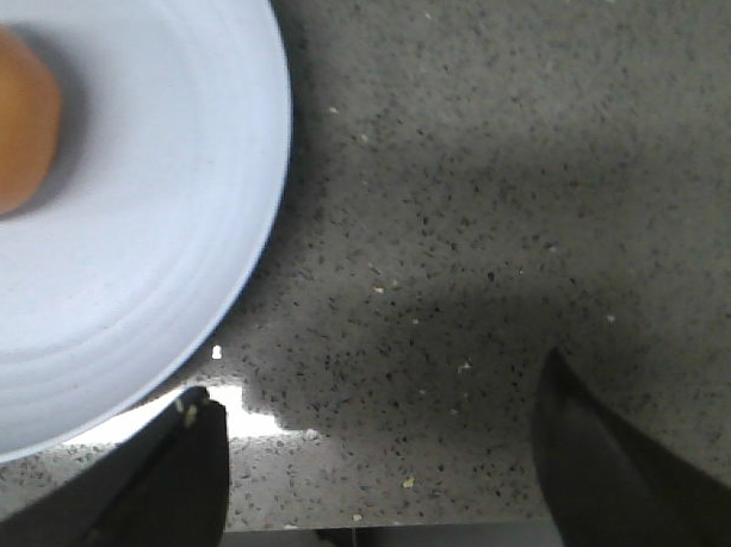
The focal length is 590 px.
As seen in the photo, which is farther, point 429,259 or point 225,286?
point 429,259

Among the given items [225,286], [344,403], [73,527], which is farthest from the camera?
[344,403]

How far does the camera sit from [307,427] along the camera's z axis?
22.2 cm

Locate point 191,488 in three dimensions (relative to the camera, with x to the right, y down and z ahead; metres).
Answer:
(-0.029, 0.035, 0.098)

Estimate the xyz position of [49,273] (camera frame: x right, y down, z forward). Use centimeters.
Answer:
(-12.1, 0.0, 22.6)

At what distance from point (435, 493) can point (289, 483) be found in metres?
0.06

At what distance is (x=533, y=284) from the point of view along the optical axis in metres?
0.23

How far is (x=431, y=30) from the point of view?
0.23 metres

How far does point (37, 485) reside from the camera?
0.22 meters

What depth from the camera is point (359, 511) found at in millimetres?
220

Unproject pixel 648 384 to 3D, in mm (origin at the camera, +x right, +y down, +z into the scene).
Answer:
(107, 42, 224)

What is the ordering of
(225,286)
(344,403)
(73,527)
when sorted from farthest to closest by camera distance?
(344,403), (225,286), (73,527)

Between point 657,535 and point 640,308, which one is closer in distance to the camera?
point 657,535

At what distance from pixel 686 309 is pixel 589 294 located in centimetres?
3.7

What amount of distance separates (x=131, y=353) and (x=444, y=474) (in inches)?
4.84

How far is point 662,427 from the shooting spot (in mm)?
223

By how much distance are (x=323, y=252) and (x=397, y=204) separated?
0.03m

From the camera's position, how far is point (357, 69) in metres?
0.23

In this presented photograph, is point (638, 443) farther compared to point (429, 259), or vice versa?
point (429, 259)

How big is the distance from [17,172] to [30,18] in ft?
0.25

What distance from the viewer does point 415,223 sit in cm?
22.8

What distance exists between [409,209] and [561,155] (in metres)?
0.06

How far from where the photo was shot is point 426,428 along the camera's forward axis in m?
0.22
